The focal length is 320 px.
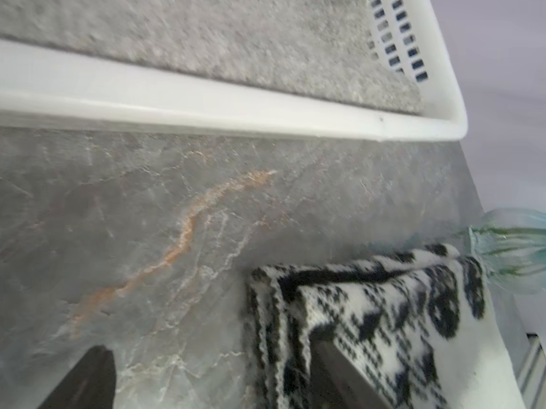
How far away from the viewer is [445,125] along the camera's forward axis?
9.03 inches

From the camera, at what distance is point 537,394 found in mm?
596

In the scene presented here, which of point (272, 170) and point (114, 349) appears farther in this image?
point (272, 170)

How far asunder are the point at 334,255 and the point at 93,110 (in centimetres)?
25.4

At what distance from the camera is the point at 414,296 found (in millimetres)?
272

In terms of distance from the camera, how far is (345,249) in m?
0.310

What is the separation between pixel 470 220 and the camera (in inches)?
22.80

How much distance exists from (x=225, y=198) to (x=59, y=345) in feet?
0.406

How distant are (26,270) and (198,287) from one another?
92 millimetres

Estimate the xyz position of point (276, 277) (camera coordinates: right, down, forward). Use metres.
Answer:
(0.000, 0.041, 0.206)

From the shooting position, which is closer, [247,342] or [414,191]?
[247,342]

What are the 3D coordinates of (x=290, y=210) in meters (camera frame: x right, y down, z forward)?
(0.011, 0.004, 0.266)

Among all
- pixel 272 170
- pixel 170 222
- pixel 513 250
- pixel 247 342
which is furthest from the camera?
pixel 513 250

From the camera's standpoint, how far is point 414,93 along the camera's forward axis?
25.5 cm

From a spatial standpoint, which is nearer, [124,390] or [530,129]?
[124,390]

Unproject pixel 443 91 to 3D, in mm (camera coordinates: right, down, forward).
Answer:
(120, -79, 262)

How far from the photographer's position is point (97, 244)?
151 millimetres

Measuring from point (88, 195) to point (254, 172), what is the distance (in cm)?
12.5

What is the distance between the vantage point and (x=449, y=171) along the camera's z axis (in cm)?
57.0

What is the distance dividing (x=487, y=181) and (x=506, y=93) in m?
0.145

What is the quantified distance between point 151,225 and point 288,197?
0.123m

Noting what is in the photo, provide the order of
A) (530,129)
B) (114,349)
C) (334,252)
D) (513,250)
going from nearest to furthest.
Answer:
1. (114,349)
2. (334,252)
3. (513,250)
4. (530,129)

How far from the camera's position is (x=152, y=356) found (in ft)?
0.535
